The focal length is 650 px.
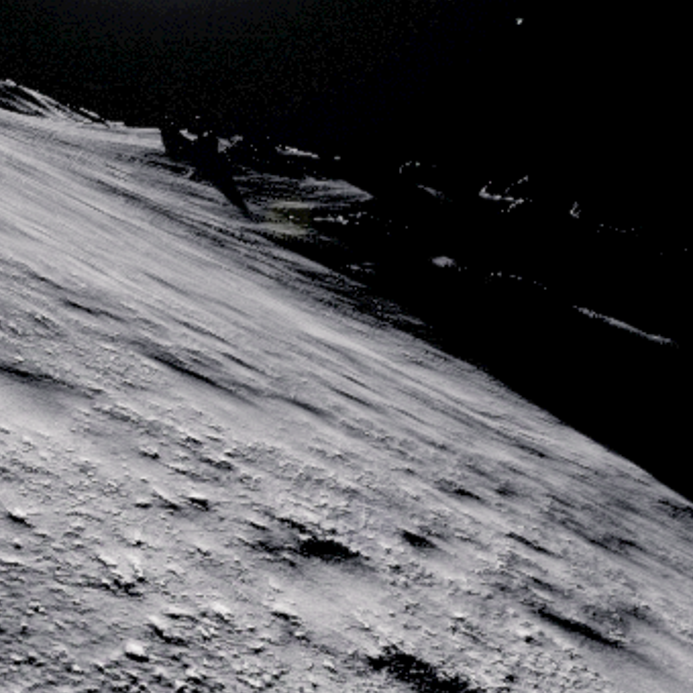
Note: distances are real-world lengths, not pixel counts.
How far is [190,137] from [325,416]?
204 feet

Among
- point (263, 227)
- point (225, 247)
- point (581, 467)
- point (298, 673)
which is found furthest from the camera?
point (263, 227)

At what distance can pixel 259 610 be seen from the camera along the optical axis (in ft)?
9.49

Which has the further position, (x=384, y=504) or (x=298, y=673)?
(x=384, y=504)

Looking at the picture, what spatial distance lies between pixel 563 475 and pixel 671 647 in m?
8.42

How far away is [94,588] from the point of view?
241 cm

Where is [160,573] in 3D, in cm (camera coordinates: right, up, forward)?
(-79, -96, 273)

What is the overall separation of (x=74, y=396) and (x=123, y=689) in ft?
8.38

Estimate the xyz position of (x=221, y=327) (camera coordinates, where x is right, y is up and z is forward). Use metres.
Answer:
(-2.04, 0.31, 10.45)

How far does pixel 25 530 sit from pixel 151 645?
0.69 meters

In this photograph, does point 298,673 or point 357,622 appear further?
point 357,622

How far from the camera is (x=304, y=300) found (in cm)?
2196

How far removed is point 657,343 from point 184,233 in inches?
857

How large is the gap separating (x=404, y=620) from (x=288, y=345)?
8.96 metres

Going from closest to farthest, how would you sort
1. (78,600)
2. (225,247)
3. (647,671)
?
(78,600) → (647,671) → (225,247)

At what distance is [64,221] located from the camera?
12891 millimetres

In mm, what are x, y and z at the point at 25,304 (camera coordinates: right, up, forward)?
(-2789, 361, 5550)

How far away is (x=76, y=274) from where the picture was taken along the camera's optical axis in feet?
26.6

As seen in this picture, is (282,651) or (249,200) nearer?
(282,651)

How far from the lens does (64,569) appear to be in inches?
94.9

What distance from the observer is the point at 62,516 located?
2.73m

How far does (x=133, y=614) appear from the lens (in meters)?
2.39

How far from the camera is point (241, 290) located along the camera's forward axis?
17537 millimetres
